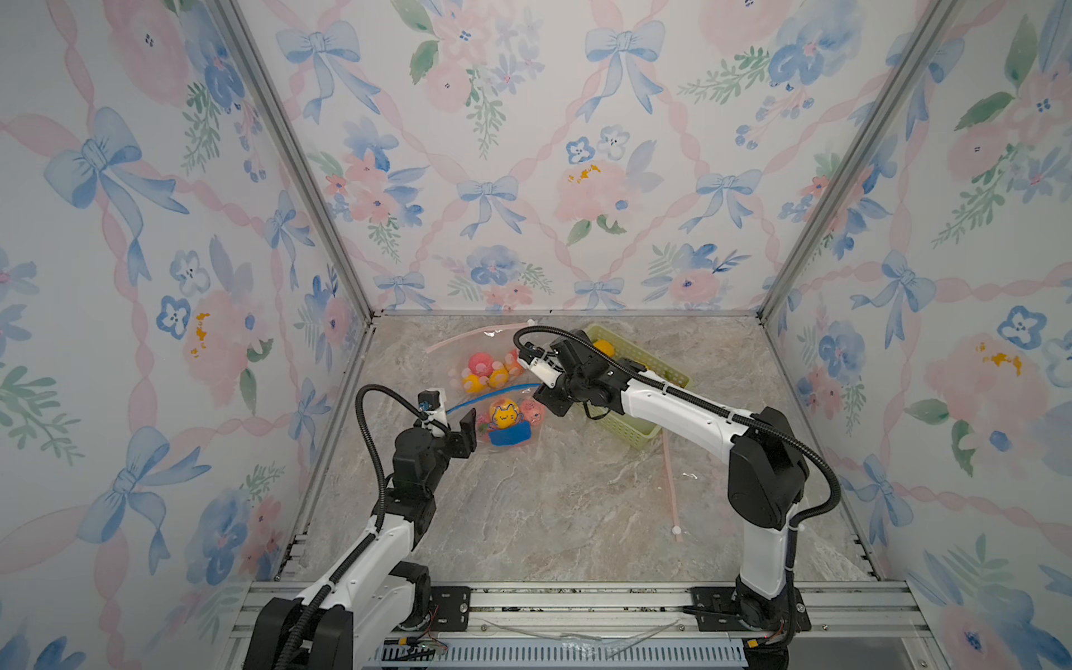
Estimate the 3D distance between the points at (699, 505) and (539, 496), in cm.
34.1
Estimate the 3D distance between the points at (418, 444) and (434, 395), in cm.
10.3
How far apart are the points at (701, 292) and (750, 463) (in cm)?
82.8
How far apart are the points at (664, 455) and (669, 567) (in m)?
0.23
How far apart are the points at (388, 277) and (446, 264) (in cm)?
17.3
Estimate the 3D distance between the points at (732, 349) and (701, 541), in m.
0.54
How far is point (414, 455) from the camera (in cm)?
63.2
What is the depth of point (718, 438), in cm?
51.8
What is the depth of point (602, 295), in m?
1.23
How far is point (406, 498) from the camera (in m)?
0.67
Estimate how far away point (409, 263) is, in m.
1.13
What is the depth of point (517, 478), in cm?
91.5
